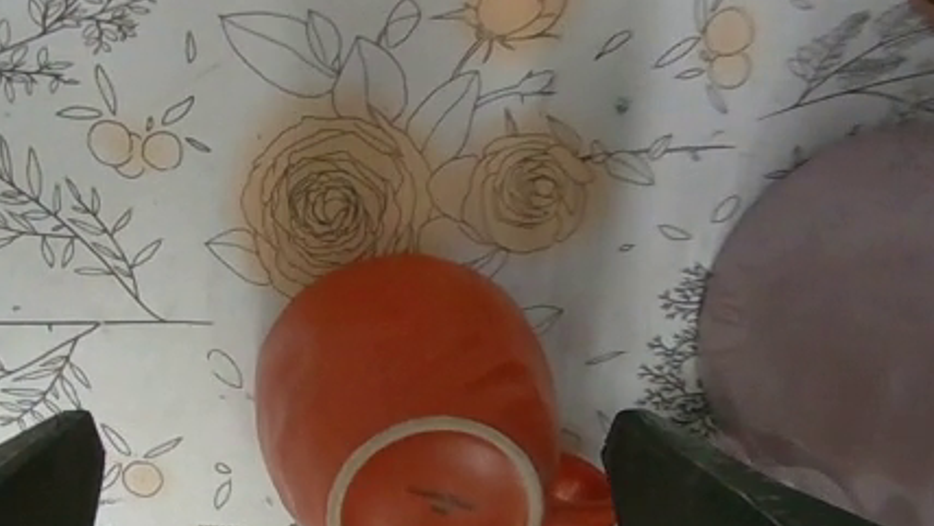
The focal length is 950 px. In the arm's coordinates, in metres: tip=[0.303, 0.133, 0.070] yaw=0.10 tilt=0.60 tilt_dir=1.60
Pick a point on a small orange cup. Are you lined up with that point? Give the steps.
Small orange cup: pixel (417, 437)
Spot straight below the gripper: (349, 393)
Offset right in the image ≈ 0.012 m
Offset up in the image ≈ -0.005 m
Image right, in the arm's axes = (cos(yaw), sin(yaw)) = (cos(0.10), sin(0.10)) = (0.995, 0.100)
Image up, in the arm's axes = (-sin(yaw), cos(yaw)) = (-0.100, 0.995)
Move = offset right × image right + offset up × image up = 0.012 × (0.995, 0.100) + (-0.005) × (-0.100, 0.995) = (0.012, -0.004) m
Goal = tip + move = (0.303, 0.133) + (0.012, -0.004) = (0.315, 0.129) m
Length of the move = √(0.012² + (-0.004)²) = 0.013 m
Lined up (within 0.02 m)? 0.013 < 0.02, so yes
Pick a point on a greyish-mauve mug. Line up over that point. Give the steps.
Greyish-mauve mug: pixel (930, 306)
Spot straight below the gripper: (349, 393)
Offset right in the image ≈ 0.094 m
Offset up in the image ≈ 0.018 m
Image right, in the arm's axes = (cos(yaw), sin(yaw)) = (cos(0.10), sin(0.10)) = (0.995, 0.100)
Image up, in the arm's axes = (-sin(yaw), cos(yaw)) = (-0.100, 0.995)
Move = offset right × image right + offset up × image up = 0.094 × (0.995, 0.100) + 0.018 × (-0.100, 0.995) = (0.092, 0.027) m
Goal = tip + move = (0.303, 0.133) + (0.092, 0.027) = (0.395, 0.160) m
Length of the move = √(0.092² + 0.027²) = 0.096 m
Already lined up (within 0.02 m)? 0.096 ≥ 0.02, so no
